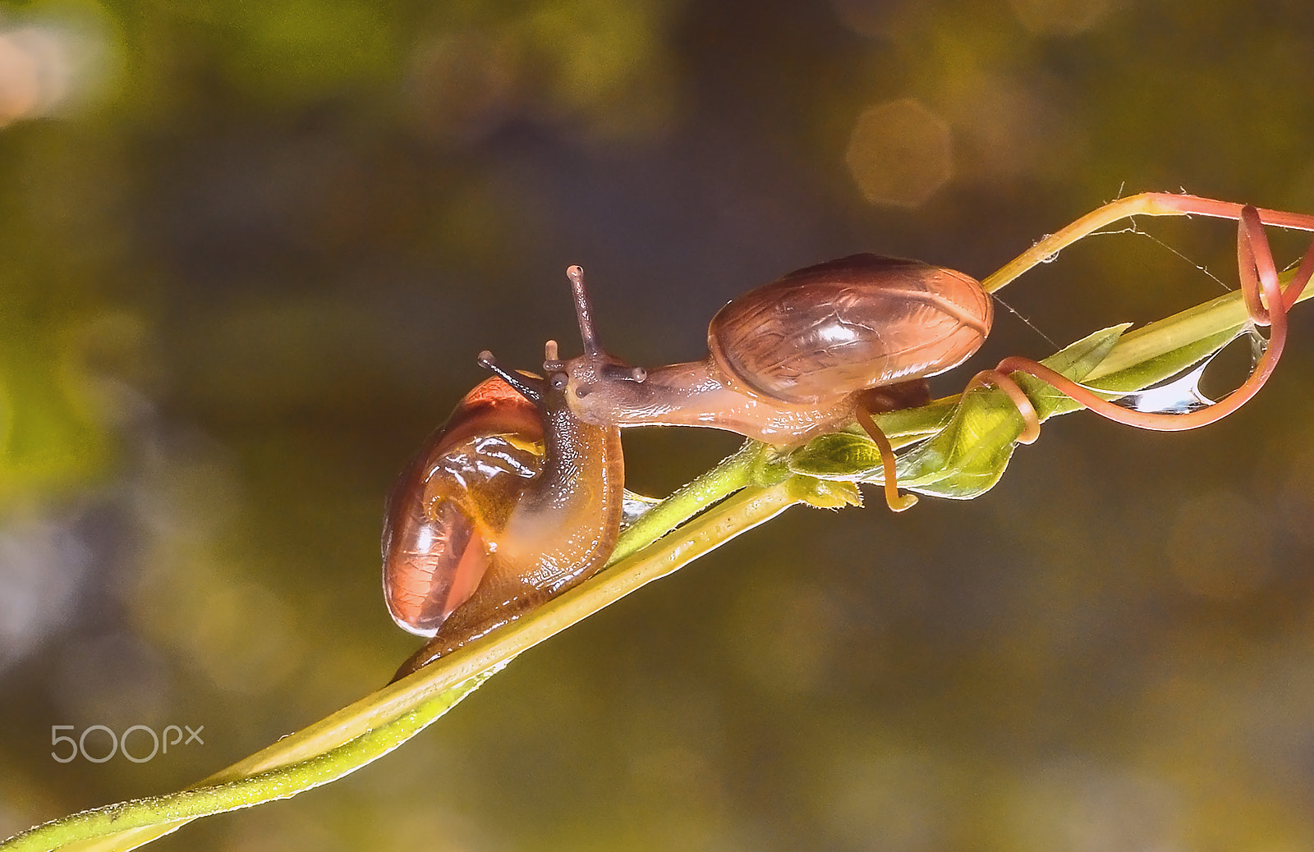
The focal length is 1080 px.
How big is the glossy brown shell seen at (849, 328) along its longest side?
1.4 cm

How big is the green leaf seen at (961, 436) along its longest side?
1.6 cm

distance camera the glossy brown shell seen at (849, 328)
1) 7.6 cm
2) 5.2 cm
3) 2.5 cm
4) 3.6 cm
2

